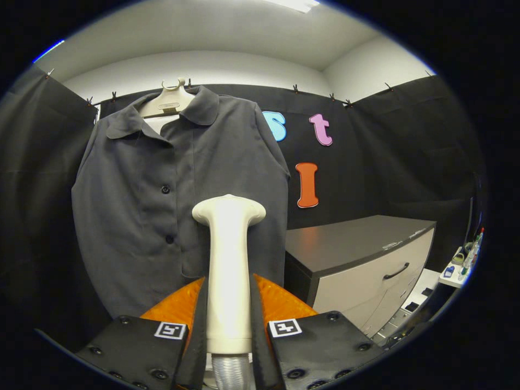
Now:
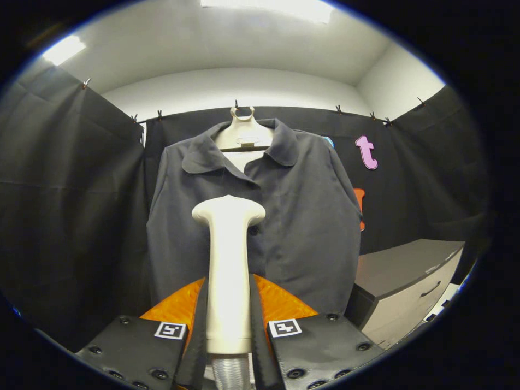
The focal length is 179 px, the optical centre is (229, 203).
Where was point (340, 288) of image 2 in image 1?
[270, 259]
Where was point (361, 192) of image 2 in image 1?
[313, 167]
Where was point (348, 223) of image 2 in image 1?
[271, 183]
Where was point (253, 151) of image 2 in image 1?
[174, 114]
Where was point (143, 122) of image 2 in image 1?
[98, 104]
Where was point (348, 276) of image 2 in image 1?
[277, 245]
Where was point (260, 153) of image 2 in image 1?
[178, 115]
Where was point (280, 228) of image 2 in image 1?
[192, 186]
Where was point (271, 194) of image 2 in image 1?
[185, 152]
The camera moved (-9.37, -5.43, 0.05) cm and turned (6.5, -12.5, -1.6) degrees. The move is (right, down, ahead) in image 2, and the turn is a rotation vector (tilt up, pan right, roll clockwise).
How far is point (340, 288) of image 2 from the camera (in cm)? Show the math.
Same point in image 1: (270, 259)
Lens distortion: too large to triangulate
Depth ≈ 28.0 cm
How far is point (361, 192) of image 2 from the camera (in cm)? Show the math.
Same point in image 1: (313, 167)
Lens distortion: too large to triangulate
Depth ≈ 102.3 cm
